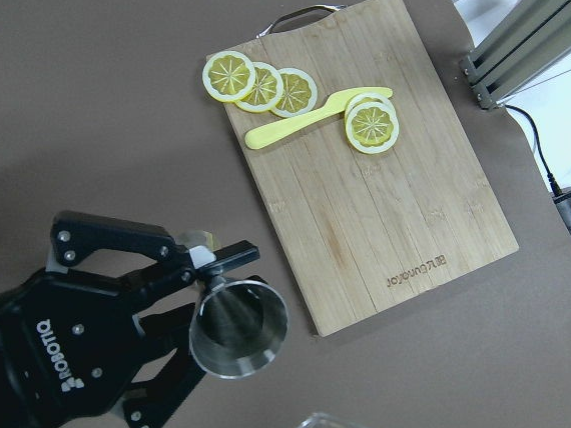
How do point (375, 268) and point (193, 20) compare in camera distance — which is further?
point (193, 20)

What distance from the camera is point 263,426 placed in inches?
18.69

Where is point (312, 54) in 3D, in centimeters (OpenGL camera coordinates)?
(3.0, 17.9, -51.6)

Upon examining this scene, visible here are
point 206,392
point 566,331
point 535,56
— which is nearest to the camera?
point 535,56

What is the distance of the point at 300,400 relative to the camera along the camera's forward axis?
1.576 feet

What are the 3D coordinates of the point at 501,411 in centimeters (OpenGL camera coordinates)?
(23.1, -21.2, -49.1)

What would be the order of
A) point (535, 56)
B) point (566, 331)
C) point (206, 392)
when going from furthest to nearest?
point (566, 331), point (206, 392), point (535, 56)

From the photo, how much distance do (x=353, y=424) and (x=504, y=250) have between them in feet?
0.802

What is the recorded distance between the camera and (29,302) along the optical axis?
0.695 ft

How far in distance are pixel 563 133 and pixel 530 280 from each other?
0.867ft

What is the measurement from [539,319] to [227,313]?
0.406 m

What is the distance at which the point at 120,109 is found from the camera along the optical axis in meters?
0.511

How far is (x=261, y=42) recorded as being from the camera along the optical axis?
0.514m

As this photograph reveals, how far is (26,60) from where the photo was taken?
512 mm

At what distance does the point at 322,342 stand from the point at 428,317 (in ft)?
0.390

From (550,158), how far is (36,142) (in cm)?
65.6

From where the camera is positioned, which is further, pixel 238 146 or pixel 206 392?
pixel 238 146

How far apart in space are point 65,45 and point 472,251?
50.2cm

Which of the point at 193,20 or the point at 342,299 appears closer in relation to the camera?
the point at 342,299

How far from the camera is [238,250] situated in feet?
0.871

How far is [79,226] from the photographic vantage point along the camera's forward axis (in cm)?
22.0

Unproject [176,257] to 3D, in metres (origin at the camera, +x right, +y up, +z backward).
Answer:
(-0.057, -0.023, -0.244)

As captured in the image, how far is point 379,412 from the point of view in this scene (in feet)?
1.586
